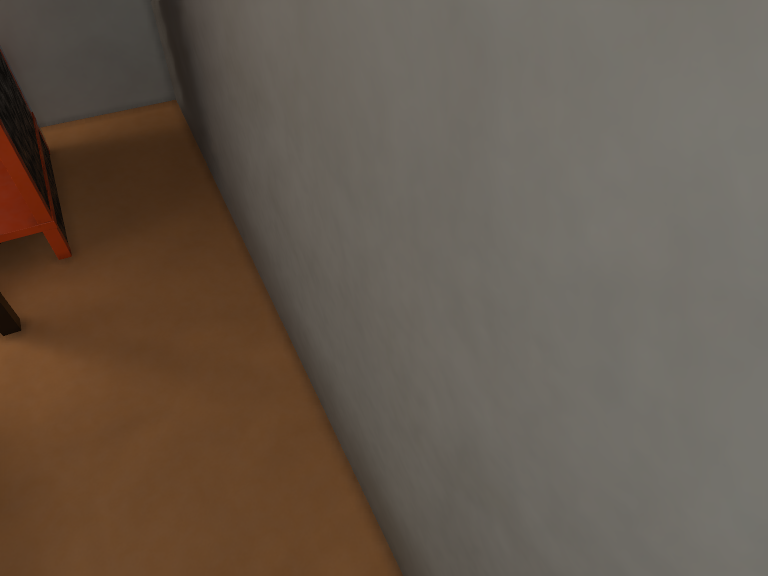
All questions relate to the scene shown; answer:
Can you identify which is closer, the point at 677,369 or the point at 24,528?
the point at 677,369

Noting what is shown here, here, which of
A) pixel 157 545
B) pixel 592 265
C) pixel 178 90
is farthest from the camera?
pixel 178 90

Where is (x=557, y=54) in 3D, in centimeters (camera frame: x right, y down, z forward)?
(12.7, -17.1, 41.1)

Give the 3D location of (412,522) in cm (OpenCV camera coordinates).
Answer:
(6.4, 52.9, 126.7)

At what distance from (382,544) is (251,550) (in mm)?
371

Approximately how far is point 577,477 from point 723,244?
321mm

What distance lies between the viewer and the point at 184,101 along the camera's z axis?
2.67 m

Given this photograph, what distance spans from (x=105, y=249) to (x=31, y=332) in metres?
0.44

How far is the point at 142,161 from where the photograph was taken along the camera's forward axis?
8.717ft

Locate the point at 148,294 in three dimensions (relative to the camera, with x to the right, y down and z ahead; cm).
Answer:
(-90.2, 2.5, 215.1)

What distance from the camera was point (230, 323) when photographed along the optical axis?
2.08 m

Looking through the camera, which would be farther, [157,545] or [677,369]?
[157,545]

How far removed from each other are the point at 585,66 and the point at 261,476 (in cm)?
160.5

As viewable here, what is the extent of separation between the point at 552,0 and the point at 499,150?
0.459 feet

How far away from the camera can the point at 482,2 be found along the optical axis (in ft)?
1.54

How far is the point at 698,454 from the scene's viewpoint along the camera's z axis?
1.353 feet

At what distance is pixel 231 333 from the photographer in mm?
2055

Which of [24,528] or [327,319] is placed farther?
[24,528]

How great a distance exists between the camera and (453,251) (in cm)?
66.1

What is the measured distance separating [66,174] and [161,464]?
1557 mm

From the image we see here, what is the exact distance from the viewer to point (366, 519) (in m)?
1.66

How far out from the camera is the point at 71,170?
8.496 feet

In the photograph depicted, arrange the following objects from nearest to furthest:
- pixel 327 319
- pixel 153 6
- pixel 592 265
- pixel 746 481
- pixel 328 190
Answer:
pixel 746 481 < pixel 592 265 < pixel 328 190 < pixel 327 319 < pixel 153 6
